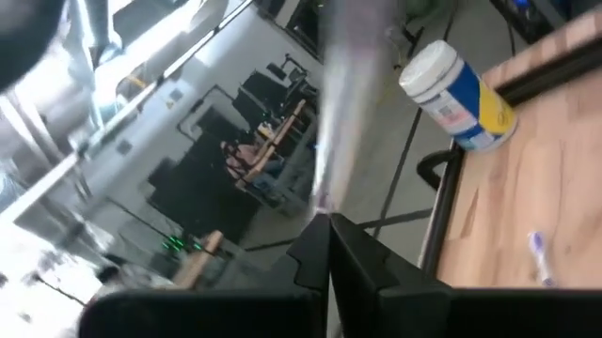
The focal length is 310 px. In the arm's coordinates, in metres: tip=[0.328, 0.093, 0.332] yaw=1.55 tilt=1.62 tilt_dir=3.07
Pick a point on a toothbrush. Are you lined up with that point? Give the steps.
Toothbrush: at (536, 236)
Spot straight below the gripper: below the image
Offset right in the image ≈ 0.084 m
Offset up in the image ≈ 0.261 m
Image right, in the arm's axes = (cos(yaw), sin(yaw)) = (cos(1.55), sin(1.55)) = (0.021, 1.000)
Image up, in the arm's axes = (-sin(yaw), cos(yaw)) = (-1.000, 0.021)
Move = offset right × image right + offset up × image up = 0.084 × (0.021, 1.000) + 0.261 × (-1.000, 0.021) = (-0.259, 0.089) m
New position = tip + move = (0.328, 0.093) + (-0.259, 0.089) = (0.069, 0.182) m
Distance to move = √((-0.259)² + 0.089²) = 0.274 m
Lined up (within 0.02 m)? 0.274 ≥ 0.02, so no
